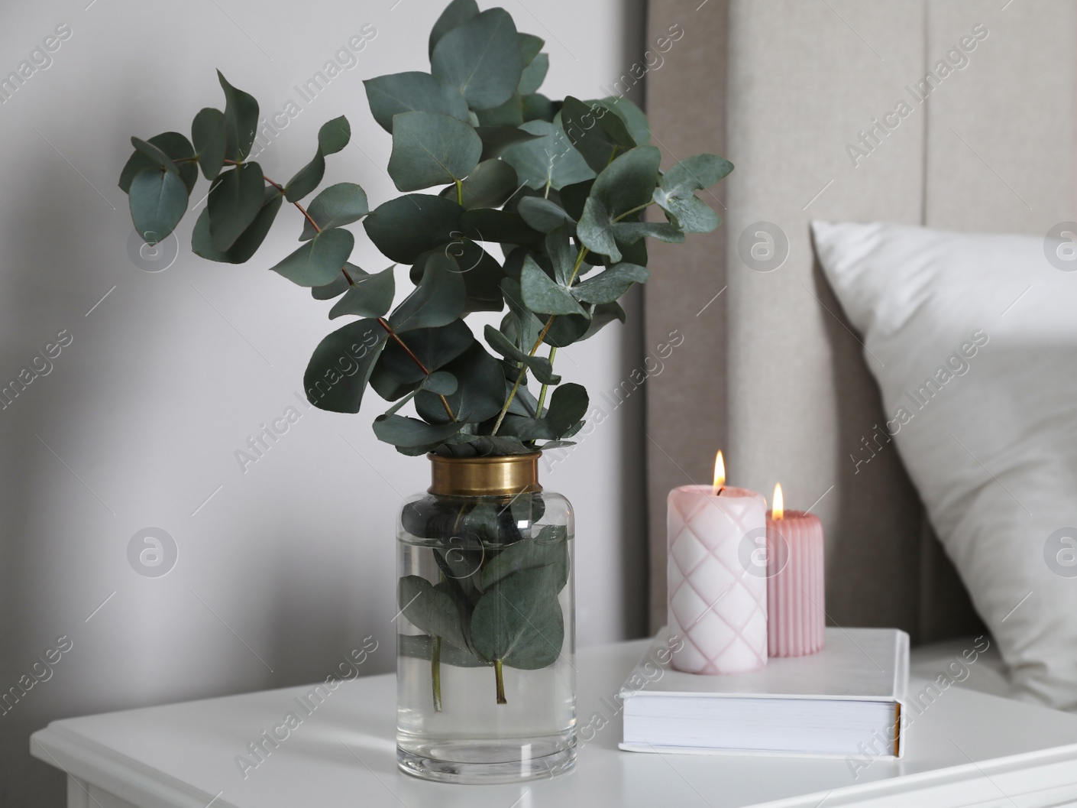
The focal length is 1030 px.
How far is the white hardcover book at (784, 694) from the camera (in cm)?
72.9
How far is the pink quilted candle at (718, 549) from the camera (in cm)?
79.4
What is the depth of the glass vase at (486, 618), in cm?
66.9
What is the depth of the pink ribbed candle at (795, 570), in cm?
85.8
